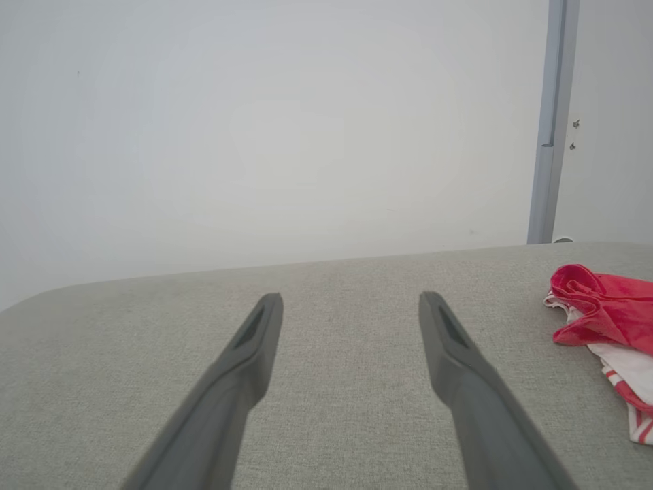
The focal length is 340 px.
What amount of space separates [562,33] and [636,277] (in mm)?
386

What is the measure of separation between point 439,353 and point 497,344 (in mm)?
253

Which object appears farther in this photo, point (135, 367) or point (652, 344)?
point (135, 367)

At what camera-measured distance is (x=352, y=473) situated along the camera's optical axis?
224 millimetres

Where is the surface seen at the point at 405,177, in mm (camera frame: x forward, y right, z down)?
(620, 148, -127)

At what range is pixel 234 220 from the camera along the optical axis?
2.271 feet

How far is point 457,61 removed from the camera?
0.520m

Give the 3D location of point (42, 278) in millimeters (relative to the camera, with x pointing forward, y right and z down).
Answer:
(810, -674, 80)

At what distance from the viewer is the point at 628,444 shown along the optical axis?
19.9 cm

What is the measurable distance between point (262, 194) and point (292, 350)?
0.397 metres

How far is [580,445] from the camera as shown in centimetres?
20.5

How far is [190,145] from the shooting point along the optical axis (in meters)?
0.626

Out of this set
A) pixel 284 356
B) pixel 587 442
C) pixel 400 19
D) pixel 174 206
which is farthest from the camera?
pixel 174 206

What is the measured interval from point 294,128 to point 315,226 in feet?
0.640

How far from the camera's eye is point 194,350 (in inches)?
14.34

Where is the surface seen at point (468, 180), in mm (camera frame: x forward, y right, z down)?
(609, 264, -121)

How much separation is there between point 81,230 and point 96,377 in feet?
1.655

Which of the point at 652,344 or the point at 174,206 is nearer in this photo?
the point at 652,344

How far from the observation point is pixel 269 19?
517 mm

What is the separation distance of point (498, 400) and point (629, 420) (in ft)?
0.790

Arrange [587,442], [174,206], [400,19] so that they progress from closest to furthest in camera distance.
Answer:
1. [587,442]
2. [400,19]
3. [174,206]

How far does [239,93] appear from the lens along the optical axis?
0.573 metres

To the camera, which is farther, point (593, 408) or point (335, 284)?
point (335, 284)
